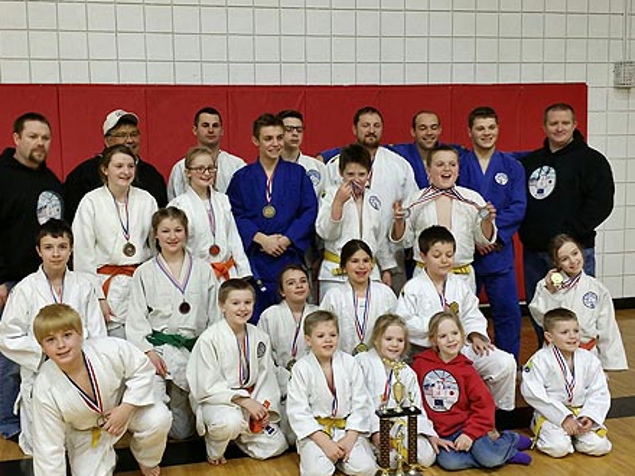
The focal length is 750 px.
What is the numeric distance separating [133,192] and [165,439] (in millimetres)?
1413

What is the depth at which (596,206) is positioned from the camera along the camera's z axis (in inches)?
194

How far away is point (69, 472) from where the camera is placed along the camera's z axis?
3.77 m

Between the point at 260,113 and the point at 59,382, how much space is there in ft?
11.3

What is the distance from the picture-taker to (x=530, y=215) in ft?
16.6

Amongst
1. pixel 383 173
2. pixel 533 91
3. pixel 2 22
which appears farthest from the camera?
pixel 533 91

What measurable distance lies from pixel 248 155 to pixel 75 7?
1824 millimetres

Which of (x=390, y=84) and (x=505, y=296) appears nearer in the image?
(x=505, y=296)

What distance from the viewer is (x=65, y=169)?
19.7ft

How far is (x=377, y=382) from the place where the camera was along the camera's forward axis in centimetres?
393

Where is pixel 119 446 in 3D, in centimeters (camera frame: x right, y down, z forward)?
(-112, 118, 417)

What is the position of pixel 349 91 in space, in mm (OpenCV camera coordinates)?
(282, -1277, 6511)

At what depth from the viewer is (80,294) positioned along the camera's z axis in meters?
3.91

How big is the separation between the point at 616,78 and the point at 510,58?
3.74 feet

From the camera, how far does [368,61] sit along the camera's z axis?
21.7 feet

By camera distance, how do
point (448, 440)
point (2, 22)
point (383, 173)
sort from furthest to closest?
point (2, 22)
point (383, 173)
point (448, 440)

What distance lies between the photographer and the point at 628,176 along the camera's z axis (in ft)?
24.3

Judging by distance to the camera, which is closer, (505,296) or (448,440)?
(448,440)

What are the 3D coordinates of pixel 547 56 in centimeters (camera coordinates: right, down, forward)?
(216, -170, 708)

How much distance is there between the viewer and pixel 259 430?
3939 millimetres

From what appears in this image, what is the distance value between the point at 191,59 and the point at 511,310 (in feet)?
10.8

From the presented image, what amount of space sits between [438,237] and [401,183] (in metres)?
0.74

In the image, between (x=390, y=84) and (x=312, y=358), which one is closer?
(x=312, y=358)
